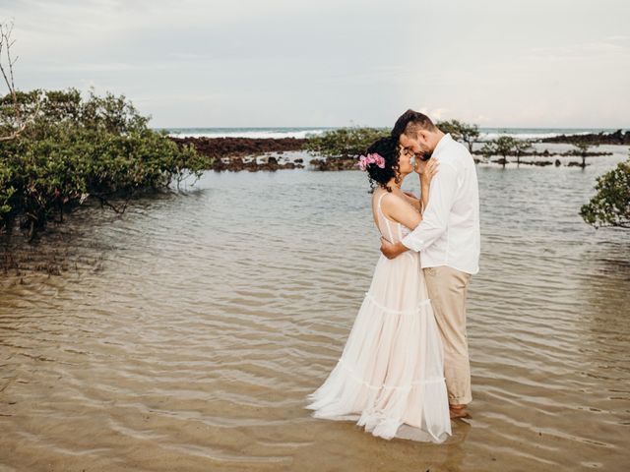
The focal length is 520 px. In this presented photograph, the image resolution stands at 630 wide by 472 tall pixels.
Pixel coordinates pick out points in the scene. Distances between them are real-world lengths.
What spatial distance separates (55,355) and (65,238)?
320 inches

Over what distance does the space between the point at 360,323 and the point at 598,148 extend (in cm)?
6998

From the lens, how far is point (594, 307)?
9047 millimetres

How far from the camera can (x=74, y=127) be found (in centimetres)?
2483

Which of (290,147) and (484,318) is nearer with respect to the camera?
(484,318)

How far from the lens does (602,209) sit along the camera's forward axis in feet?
48.2

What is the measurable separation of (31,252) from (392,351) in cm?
1063

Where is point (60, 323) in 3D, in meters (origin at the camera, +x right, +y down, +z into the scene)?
(-3.99, 1.37, 8.22)

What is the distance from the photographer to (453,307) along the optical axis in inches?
198

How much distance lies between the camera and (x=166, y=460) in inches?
185

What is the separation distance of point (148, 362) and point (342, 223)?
11.3 meters

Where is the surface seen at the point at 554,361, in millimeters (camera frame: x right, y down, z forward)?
(3134, 1641, 6855)

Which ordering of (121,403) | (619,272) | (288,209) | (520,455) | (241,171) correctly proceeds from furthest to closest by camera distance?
1. (241,171)
2. (288,209)
3. (619,272)
4. (121,403)
5. (520,455)

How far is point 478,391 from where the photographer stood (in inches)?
237

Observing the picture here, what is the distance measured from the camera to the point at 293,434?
5.10m

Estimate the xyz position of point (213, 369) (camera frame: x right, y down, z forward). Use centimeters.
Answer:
(-129, 169, 665)

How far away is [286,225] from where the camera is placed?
17.1 meters

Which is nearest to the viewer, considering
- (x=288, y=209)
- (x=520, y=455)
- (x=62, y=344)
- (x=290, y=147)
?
(x=520, y=455)

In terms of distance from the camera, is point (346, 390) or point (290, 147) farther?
point (290, 147)

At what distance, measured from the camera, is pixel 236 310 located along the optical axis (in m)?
8.88

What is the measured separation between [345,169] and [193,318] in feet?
109

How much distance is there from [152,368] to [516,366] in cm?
464

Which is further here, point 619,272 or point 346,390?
point 619,272
